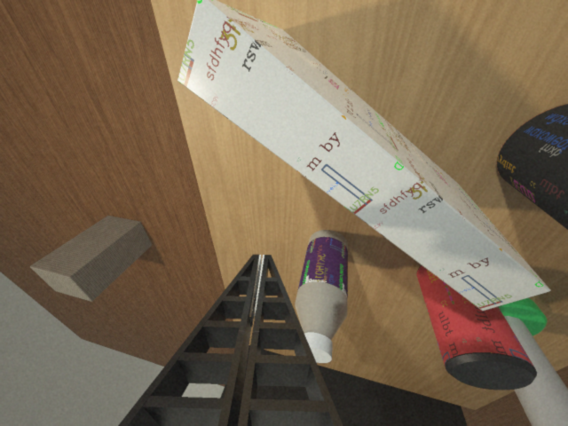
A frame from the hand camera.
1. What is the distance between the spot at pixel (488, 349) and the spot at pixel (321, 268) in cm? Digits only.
16
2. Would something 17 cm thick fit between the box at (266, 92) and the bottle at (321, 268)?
no
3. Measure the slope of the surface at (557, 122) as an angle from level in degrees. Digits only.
90
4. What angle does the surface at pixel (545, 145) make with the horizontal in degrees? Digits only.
90
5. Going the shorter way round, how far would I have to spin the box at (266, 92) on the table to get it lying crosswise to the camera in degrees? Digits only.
34
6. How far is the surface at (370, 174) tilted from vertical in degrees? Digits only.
90
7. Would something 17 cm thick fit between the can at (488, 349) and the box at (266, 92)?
no
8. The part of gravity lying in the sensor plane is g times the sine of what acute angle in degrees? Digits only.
38
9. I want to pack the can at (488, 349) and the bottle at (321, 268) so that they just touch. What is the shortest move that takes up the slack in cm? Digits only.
10
